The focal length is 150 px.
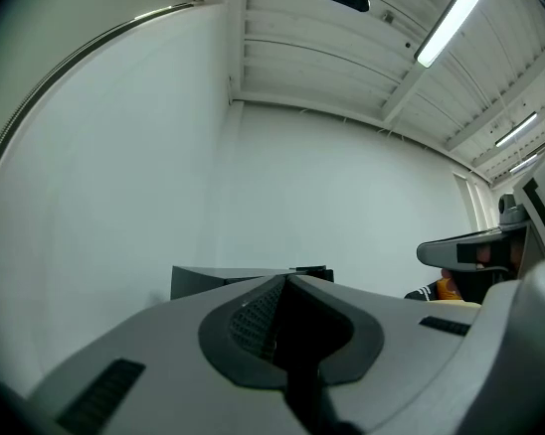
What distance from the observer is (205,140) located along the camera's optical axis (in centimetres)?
107.7

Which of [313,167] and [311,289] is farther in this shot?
[313,167]

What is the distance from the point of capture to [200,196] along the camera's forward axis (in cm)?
113.3

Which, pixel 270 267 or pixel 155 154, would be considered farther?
pixel 270 267

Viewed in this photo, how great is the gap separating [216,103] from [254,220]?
3.720 feet

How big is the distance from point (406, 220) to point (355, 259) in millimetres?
958

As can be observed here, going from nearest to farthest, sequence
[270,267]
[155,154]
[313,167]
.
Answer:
[155,154] < [270,267] < [313,167]

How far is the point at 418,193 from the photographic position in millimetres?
1608

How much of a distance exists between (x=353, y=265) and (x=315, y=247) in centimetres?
42.4

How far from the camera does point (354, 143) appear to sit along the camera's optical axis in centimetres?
164.6

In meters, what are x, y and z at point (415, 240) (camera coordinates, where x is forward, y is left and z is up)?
(1.413, -1.770, -0.338)

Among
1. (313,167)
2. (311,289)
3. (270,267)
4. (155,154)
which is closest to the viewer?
(311,289)

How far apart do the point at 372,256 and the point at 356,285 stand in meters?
0.339

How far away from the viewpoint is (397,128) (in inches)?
67.82

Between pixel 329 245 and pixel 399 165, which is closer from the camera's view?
pixel 329 245

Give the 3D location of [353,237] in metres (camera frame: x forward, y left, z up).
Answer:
(1.338, -0.783, -0.211)

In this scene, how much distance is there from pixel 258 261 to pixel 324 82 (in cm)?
218.7

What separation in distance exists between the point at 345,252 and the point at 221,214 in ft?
3.794

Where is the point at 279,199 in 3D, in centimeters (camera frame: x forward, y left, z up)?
(134.3, -6.6, 16.6)

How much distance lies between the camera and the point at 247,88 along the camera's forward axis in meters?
1.449

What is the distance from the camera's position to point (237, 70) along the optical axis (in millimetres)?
1155

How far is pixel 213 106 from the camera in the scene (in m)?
1.074

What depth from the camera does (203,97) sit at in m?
0.850
